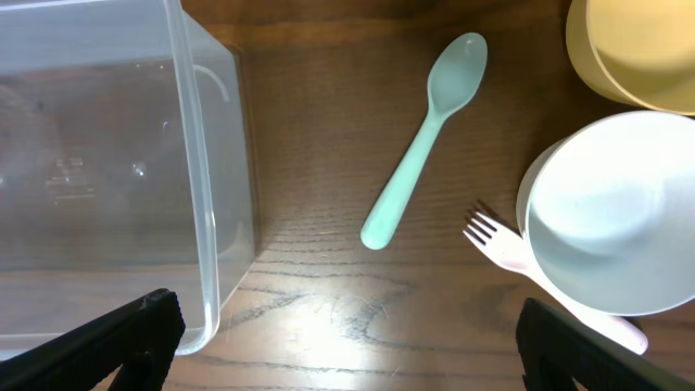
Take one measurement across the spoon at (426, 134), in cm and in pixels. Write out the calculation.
Physical size ≈ 16.2 cm
Edges: (370, 248), (477, 33)
Size in the image = √((477 − 370)² + (248 − 33)²) = 240 px
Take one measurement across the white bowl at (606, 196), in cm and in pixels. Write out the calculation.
Physical size ≈ 11.6 cm
Edges: (605, 118), (605, 312)
Size in the image = 312 − 118 = 194 px
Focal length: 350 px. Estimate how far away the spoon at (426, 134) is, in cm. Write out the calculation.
Distance from the camera = focal length × physical size ÷ size in the image = 350 × 16.2 ÷ 240 = 23.6 cm
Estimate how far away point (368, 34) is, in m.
0.24
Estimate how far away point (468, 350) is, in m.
0.27
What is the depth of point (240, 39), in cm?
25.1
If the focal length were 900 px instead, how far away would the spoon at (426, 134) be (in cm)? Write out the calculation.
Distance from the camera = focal length × physical size ÷ size in the image = 900 × 16.2 ÷ 240 = 60.8 cm
